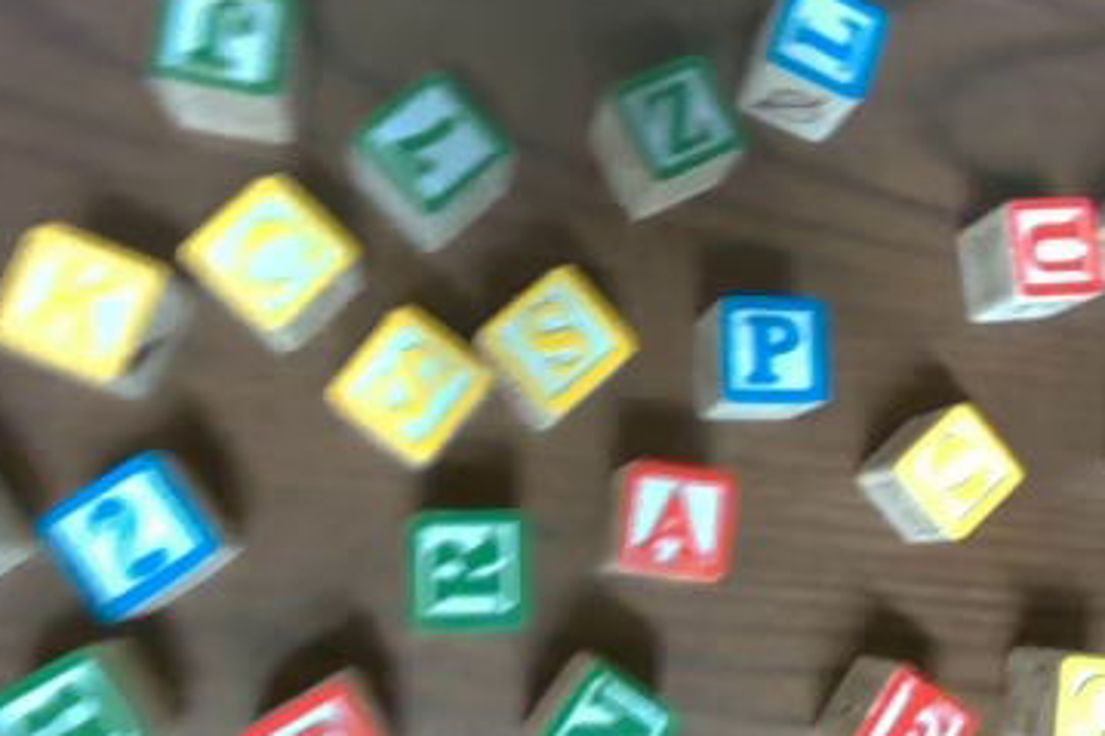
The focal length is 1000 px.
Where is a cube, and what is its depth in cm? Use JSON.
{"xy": [136, 540], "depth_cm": 23.7}
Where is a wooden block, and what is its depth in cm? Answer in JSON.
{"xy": [275, 254], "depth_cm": 24.7}
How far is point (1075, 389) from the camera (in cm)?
33.2
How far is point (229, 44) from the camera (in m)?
0.25
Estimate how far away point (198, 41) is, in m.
0.25
